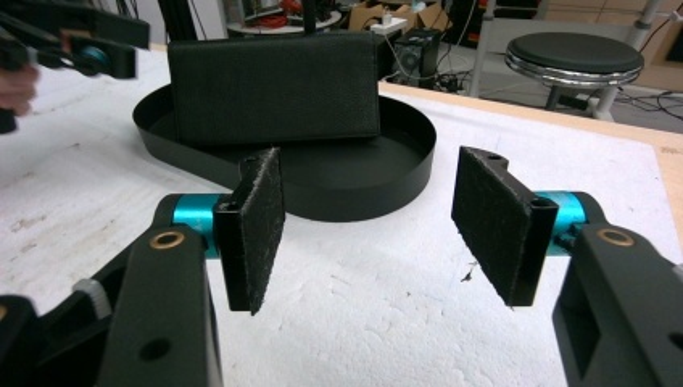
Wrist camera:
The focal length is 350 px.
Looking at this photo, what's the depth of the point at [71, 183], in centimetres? 29.3 centimetres
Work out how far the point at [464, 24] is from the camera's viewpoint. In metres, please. 2.517 metres
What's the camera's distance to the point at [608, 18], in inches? 58.1 inches
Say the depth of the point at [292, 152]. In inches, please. 12.6 inches
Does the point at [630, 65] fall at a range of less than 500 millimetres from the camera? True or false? False
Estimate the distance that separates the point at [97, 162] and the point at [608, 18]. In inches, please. 75.6 inches
